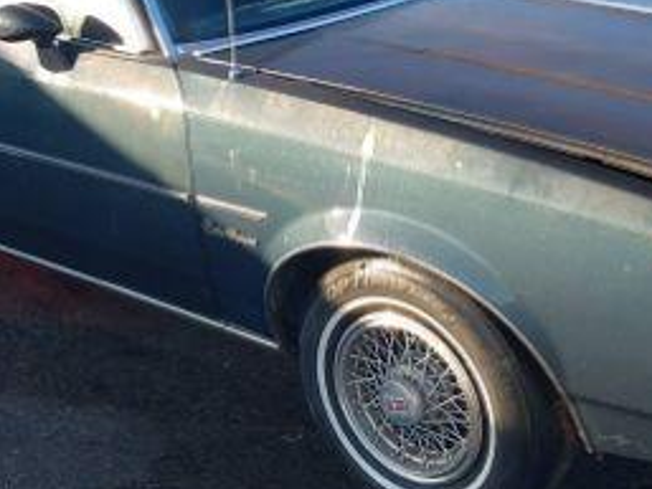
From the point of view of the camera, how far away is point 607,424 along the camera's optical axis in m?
2.72

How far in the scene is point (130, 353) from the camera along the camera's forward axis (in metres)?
4.16

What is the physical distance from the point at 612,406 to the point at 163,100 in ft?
4.62

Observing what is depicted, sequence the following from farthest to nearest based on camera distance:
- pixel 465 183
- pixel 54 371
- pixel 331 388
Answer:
pixel 54 371
pixel 331 388
pixel 465 183

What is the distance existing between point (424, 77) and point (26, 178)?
4.46ft

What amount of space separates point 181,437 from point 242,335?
1.28ft

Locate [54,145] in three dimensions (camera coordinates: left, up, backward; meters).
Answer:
(0.77, 0.28, -3.65)

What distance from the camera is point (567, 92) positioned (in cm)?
291

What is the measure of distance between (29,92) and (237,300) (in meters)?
0.88

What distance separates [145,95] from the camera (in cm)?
336

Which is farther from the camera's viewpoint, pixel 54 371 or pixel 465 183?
pixel 54 371

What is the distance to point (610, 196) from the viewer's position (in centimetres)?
255

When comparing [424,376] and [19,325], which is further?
[19,325]

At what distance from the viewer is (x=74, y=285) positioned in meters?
4.69

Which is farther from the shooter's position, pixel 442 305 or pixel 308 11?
pixel 308 11

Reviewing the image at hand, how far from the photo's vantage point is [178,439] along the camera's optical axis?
144 inches

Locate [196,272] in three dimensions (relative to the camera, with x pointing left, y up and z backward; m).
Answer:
(0.35, -0.08, -3.46)

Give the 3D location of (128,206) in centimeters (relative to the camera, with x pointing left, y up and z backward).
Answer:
(55, 11, -354)

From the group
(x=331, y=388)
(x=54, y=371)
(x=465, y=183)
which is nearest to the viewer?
(x=465, y=183)

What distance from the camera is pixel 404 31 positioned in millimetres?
3409

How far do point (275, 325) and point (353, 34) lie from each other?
0.81 m

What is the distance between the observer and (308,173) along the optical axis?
3.03 m

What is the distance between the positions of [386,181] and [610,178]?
53 centimetres
